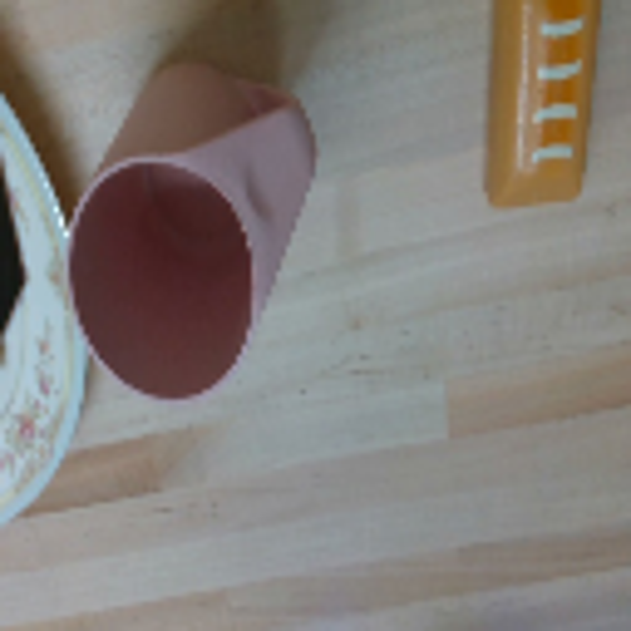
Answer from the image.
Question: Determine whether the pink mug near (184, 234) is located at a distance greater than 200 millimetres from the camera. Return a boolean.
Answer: True

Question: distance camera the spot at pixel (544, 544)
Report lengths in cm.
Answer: Approx. 44.7 centimetres.

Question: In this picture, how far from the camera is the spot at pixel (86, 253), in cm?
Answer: Approx. 27.7 centimetres.

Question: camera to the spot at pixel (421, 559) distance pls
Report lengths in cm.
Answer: Approx. 45.2 centimetres.

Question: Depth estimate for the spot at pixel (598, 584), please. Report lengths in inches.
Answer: Approx. 18.1 inches.

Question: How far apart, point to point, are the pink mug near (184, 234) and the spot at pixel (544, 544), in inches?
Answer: Approx. 12.0 inches.

